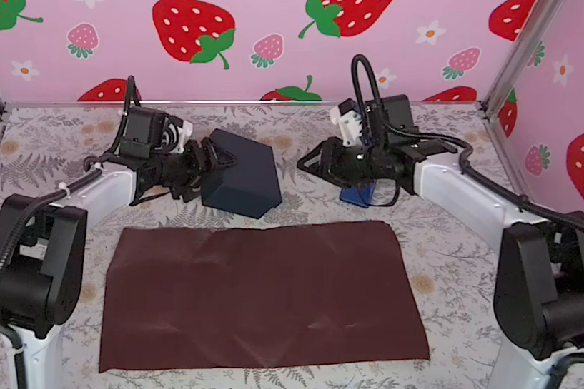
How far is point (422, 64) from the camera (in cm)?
118.5
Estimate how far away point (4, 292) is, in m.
0.544
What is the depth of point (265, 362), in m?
0.865
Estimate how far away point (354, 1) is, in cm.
106.9
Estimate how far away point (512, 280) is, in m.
0.523
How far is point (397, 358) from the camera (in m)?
0.859
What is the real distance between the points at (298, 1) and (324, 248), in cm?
50.1
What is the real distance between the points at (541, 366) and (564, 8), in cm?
78.6
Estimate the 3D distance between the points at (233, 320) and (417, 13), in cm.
73.6
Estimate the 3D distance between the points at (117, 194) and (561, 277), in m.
0.525
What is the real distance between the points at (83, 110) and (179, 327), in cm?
58.3
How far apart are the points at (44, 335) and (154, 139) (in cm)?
36.3
